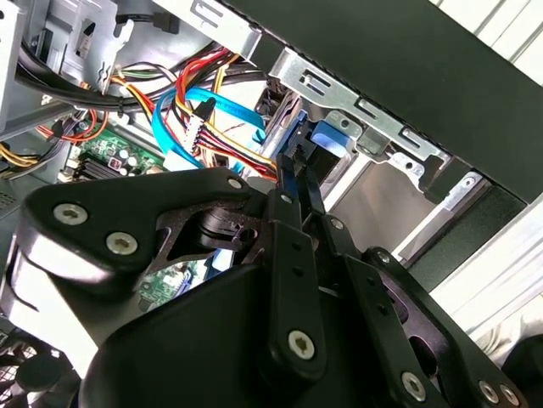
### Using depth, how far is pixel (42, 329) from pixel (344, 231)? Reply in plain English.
My estimate is 9.6 cm.

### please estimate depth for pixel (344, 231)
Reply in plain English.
I'd say 12.6 cm.

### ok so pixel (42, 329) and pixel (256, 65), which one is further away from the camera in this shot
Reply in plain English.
I'd go with pixel (256, 65).

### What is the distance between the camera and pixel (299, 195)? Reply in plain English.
Close to 14.5 cm.

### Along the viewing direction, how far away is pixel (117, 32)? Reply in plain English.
22.8 cm or so.

